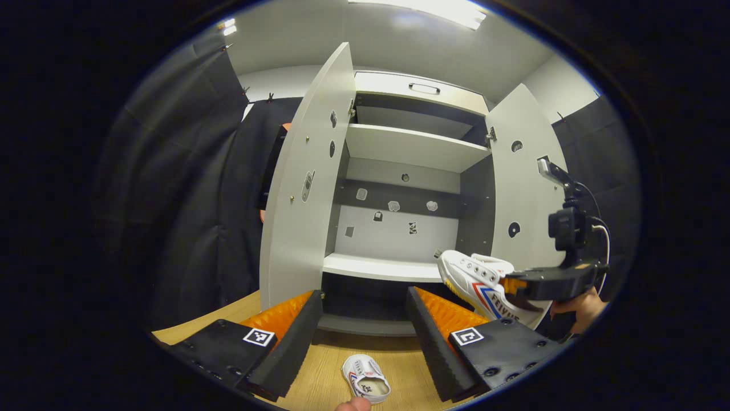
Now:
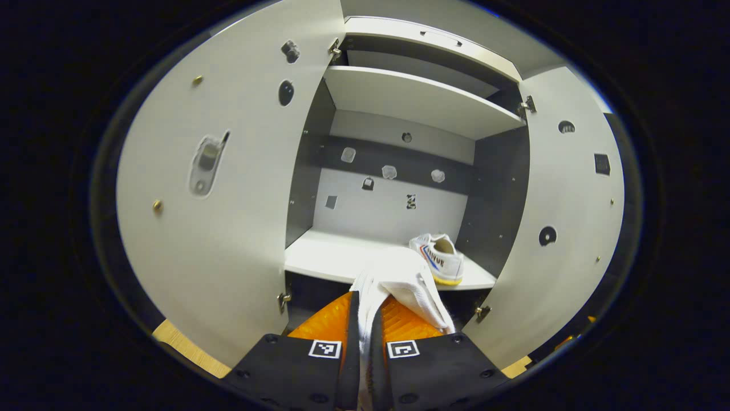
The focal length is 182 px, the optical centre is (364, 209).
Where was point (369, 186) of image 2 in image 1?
[379, 218]
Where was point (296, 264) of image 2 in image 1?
[332, 267]
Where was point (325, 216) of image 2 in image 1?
[345, 243]
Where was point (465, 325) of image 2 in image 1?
hidden
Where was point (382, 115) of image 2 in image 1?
[385, 161]
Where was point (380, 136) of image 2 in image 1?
[385, 178]
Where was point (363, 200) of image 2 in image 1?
[374, 229]
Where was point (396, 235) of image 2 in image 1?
[403, 255]
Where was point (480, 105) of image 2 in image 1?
[454, 146]
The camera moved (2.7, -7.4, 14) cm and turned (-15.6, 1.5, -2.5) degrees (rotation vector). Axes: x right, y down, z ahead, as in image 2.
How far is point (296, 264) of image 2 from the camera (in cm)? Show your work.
Match in image 1: (332, 267)
Lens distortion: too large to triangulate
Depth by eye ≈ 29.8 cm
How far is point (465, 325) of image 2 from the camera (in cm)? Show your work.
Match in image 1: hidden, so can't triangulate
Depth by eye ≈ 32.7 cm
